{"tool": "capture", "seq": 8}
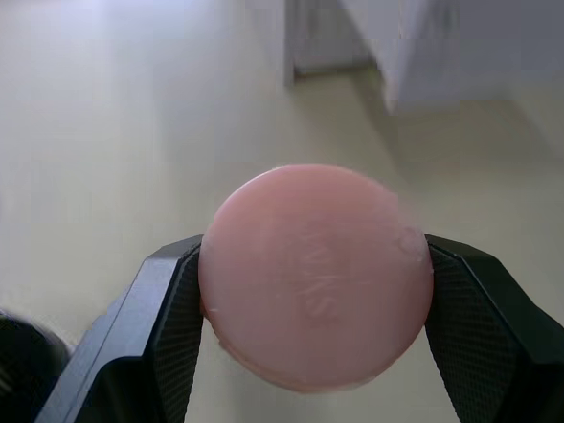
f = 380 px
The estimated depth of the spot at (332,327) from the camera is 80mm.
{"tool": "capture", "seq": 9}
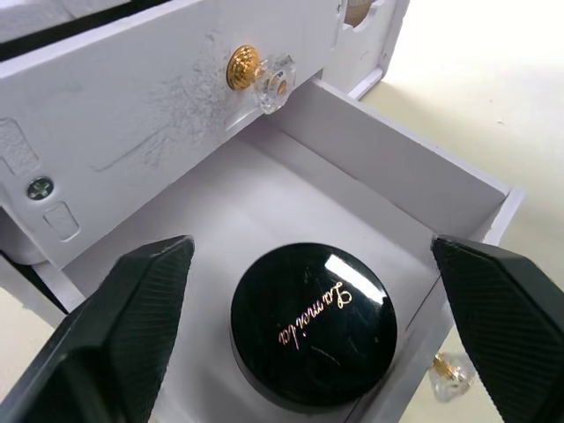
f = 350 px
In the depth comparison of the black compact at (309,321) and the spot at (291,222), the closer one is the black compact at (309,321).
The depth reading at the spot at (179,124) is 99mm.
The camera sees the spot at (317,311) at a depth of 85mm.
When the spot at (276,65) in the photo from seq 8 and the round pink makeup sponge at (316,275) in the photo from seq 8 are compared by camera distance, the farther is the spot at (276,65) in the photo from seq 8.
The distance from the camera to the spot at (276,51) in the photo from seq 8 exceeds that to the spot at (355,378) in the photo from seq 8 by 107mm.
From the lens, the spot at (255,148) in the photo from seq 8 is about 166mm away.
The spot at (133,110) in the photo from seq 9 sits 84mm from the camera.
